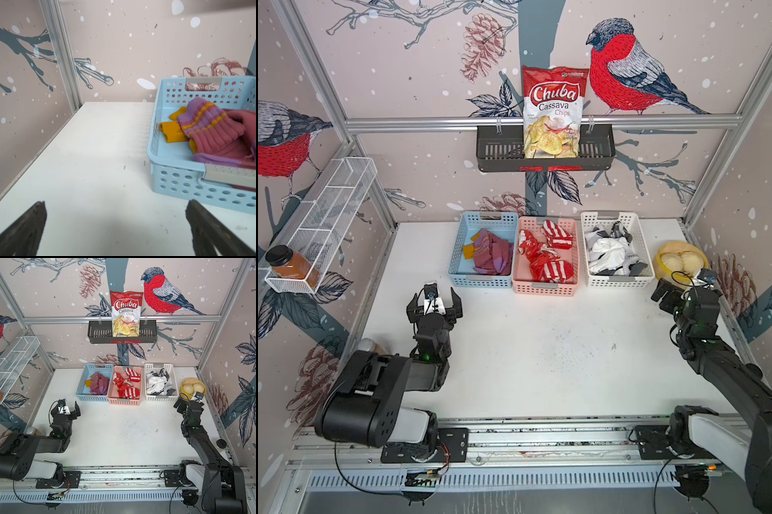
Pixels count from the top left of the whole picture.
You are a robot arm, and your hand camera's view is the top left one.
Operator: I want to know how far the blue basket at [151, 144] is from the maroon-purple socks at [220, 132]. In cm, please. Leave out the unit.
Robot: 11.9
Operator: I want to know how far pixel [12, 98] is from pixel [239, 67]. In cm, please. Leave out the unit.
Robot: 60.8
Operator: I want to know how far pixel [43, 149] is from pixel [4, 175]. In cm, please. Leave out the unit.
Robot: 11.7
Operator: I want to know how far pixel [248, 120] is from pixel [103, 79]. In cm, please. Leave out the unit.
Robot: 41.7
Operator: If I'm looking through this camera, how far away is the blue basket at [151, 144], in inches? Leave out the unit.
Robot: 7.9
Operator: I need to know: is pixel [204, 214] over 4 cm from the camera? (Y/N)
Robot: Y
